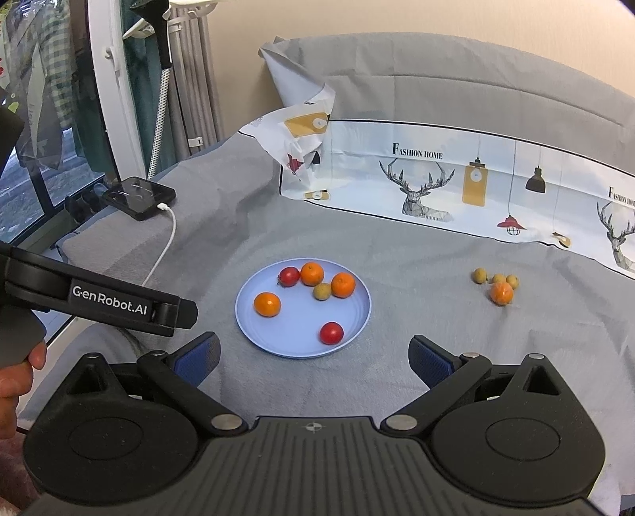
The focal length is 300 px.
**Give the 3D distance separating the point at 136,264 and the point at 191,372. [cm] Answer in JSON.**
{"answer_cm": 31.9}

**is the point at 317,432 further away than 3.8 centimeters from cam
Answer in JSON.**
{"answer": true}

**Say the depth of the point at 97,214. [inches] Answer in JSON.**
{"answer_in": 15.3}

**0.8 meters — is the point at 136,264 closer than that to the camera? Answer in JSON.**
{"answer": true}

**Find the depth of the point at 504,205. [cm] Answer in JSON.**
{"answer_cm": 61.8}

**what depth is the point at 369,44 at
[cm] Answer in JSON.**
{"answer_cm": 58.4}

